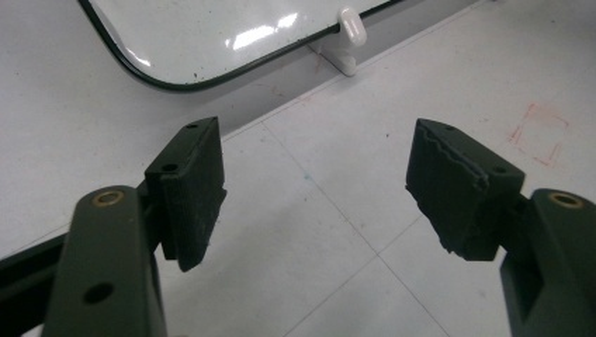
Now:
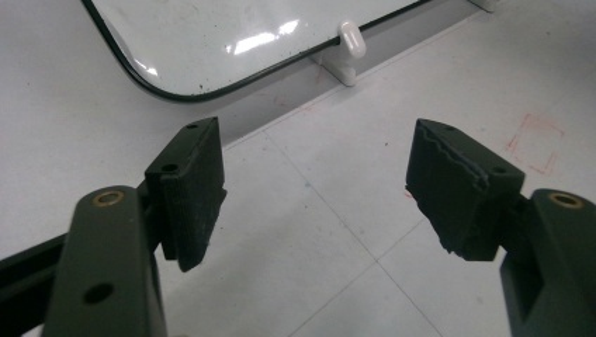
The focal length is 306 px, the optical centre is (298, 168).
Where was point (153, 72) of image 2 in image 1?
[146, 60]
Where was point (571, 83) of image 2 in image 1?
[576, 72]
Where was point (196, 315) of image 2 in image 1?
[193, 311]
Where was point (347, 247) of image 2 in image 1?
[348, 241]
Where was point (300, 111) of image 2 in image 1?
[298, 102]
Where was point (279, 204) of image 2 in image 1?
[277, 197]
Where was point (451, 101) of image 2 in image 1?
[454, 91]
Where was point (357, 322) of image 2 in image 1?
[358, 317]
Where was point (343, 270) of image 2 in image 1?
[344, 264]
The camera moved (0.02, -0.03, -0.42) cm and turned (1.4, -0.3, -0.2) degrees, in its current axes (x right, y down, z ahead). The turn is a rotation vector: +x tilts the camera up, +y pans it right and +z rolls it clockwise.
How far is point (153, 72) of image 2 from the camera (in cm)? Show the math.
In image 1: (146, 60)
Lens distortion: small
Corrected for the turn = (146, 60) rotated by (-1.4, 0.3, 0.2) degrees = (150, 68)
Parallax in y = 68 − 72 = -4 px, too small to triangulate
Depth ≈ 13.4 cm
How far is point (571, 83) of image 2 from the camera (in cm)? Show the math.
In image 1: (576, 72)
Lens distortion: small
Corrected for the turn = (576, 72) rotated by (-1.4, 0.3, 0.2) degrees = (577, 81)
Parallax in x = 577 − 571 = 6 px, too small to triangulate
Depth ≈ 22.3 cm
